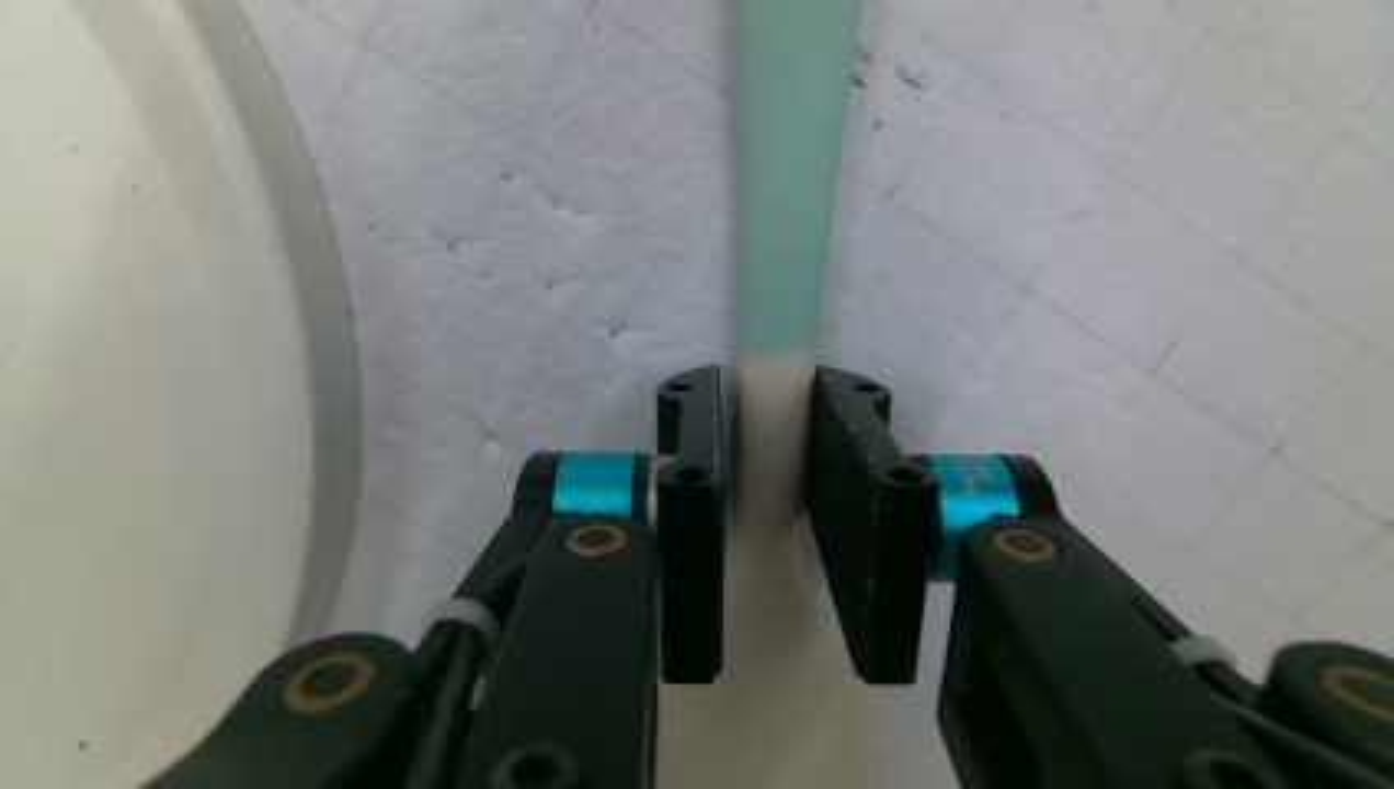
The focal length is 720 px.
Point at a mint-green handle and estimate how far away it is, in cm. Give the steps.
Pixel: (797, 34)
Edges: (741, 177), (836, 177)
Apparent span = 836 - 741 = 95 px
Actual span ≈ 1.3 cm
Depth = focal length · actual span / apparent span = 720 · 1.3 / 95 = 9.9 cm
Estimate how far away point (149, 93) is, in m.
0.09
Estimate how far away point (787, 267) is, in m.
0.10
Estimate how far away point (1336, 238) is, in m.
0.10
